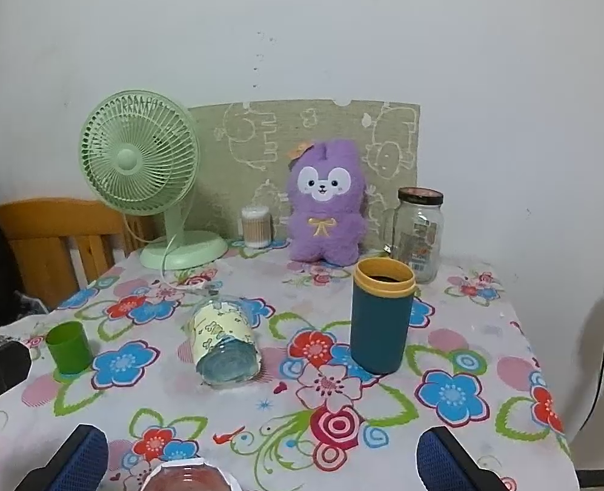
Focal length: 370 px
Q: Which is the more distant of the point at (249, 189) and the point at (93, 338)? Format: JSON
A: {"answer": "point at (249, 189)"}
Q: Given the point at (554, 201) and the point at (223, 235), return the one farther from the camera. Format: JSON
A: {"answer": "point at (223, 235)"}
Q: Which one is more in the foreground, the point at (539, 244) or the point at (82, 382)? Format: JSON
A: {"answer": "point at (82, 382)"}
